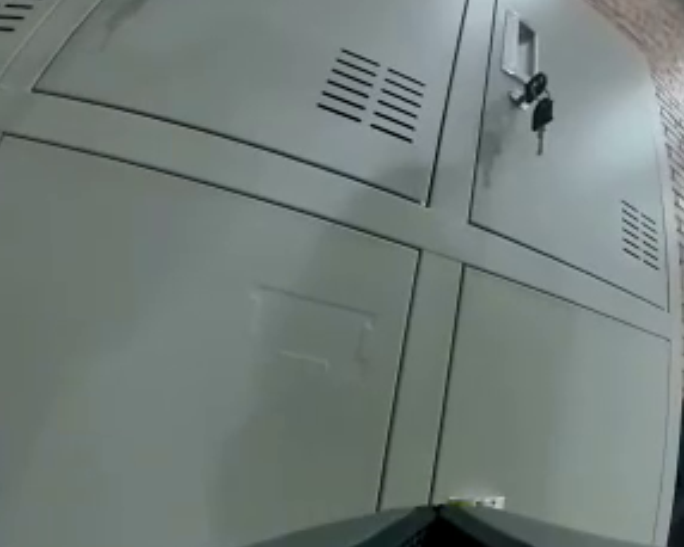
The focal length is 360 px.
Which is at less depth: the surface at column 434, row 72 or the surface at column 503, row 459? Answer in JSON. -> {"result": "surface at column 503, row 459"}
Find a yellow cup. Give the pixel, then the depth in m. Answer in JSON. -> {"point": null, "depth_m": null}
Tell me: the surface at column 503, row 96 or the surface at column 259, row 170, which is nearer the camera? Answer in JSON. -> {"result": "surface at column 259, row 170"}
